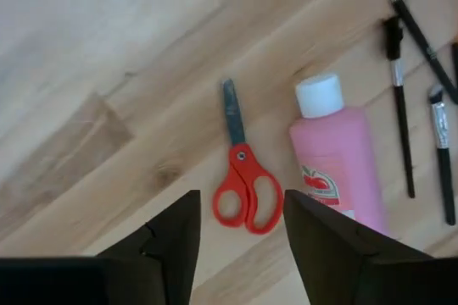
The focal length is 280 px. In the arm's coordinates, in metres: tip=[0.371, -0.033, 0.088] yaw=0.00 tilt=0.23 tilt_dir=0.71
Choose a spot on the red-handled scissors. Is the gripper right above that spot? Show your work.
Red-handled scissors: pixel (245, 170)
Where the gripper would land: (212, 155)
Error right in the image ≈ 0.025 m
Error up in the image ≈ -0.013 m
Image right, in the arm's axes = (cos(yaw), sin(yaw)) = (cos(0.00), sin(0.00)) = (1.000, 0.000)
Image up, in the arm's axes = (-sin(yaw), cos(yaw)) = (0.000, 1.000)
Move = error right × image right + error up × image up = 0.025 × (1.000, 0.000) + (-0.013) × (0.000, 1.000) = (0.025, -0.013) m
Goal = tip + move = (0.371, -0.033) + (0.025, -0.013) = (0.396, -0.046) m
Length of the move = √(0.025² + (-0.013)²) = 0.028 m
Lined up (within 0.02 m)? 0.028 ≥ 0.02, so no
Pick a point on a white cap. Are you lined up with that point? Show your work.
White cap: pixel (318, 89)
Where the gripper would land: (212, 155)
Error right in the image ≈ 0.062 m
Error up in the image ≈ 0.047 m
Image right, in the arm's axes = (cos(yaw), sin(yaw)) = (cos(0.00), sin(0.00)) = (1.000, 0.000)
Image up, in the arm's axes = (-sin(yaw), cos(yaw)) = (0.000, 1.000)
Move = error right × image right + error up × image up = 0.062 × (1.000, 0.000) + 0.047 × (0.000, 1.000) = (0.062, 0.047) m
Goal = tip + move = (0.371, -0.033) + (0.062, 0.047) = (0.433, 0.014) m
Length of the move = √(0.062² + 0.047²) = 0.078 m
Lined up (within 0.02 m)? 0.078 ≥ 0.02, so no
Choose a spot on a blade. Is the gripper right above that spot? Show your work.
Blade: pixel (235, 127)
Where the gripper would land: (212, 155)
Error right in the image ≈ 0.016 m
Error up in the image ≈ 0.021 m
Image right, in the arm's axes = (cos(yaw), sin(yaw)) = (cos(0.00), sin(0.00)) = (1.000, 0.000)
Image up, in the arm's axes = (-sin(yaw), cos(yaw)) = (0.000, 1.000)
Move = error right × image right + error up × image up = 0.016 × (1.000, 0.000) + 0.021 × (0.000, 1.000) = (0.016, 0.021) m
Goal = tip + move = (0.371, -0.033) + (0.016, 0.021) = (0.387, -0.012) m
Length of the move = √(0.016² + 0.021²) = 0.026 m
Lined up (within 0.02 m)? 0.026 ≥ 0.02, so no
